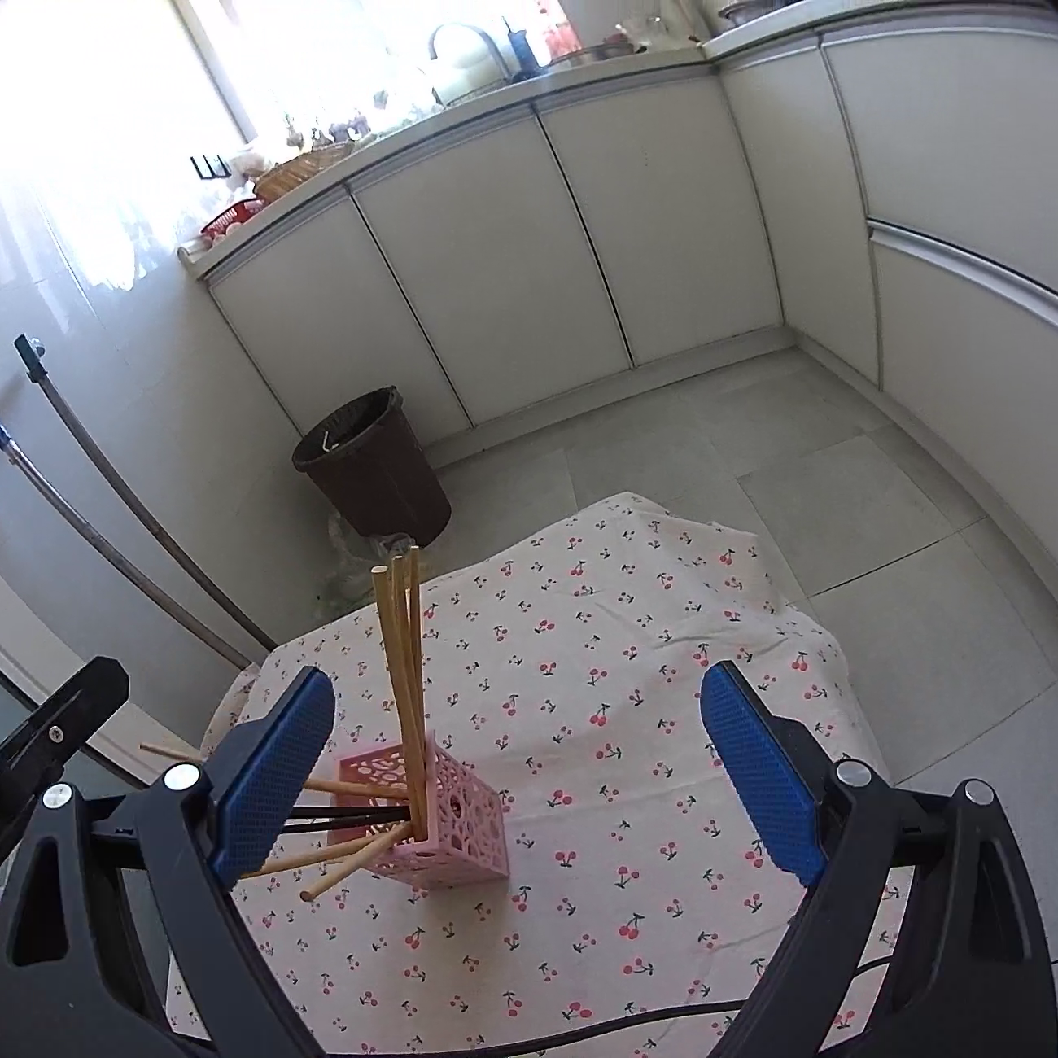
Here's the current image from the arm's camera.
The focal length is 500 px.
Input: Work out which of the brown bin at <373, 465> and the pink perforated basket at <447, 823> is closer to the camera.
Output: The pink perforated basket is nearer.
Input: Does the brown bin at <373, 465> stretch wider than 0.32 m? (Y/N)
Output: N.
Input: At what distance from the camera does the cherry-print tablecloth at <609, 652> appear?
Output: Depth: 37.6 cm.
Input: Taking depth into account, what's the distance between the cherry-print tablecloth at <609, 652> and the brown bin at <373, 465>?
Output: Just about 66.8 cm.
